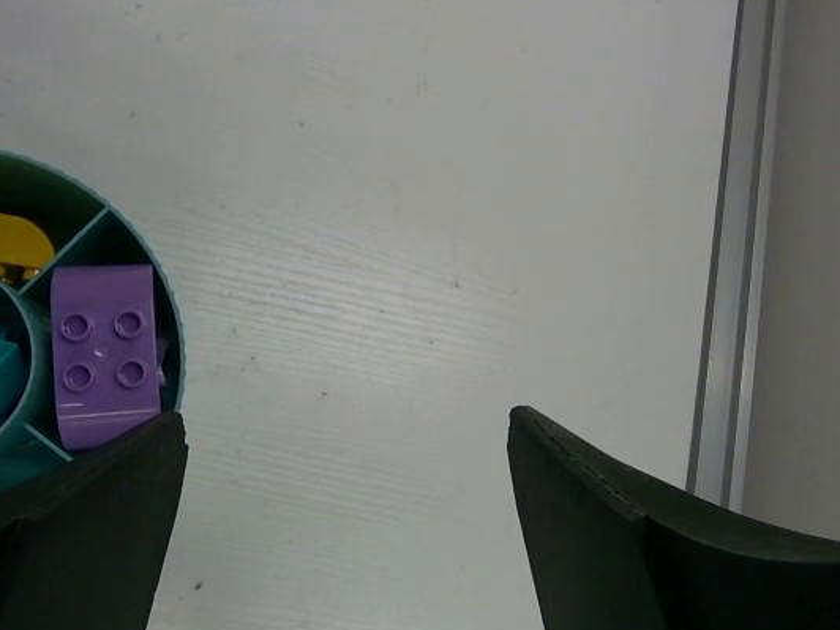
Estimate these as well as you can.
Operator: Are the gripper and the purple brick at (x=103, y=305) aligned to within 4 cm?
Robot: no
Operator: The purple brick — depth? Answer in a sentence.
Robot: In this image, the depth of the purple brick is roughly 20.2 cm.
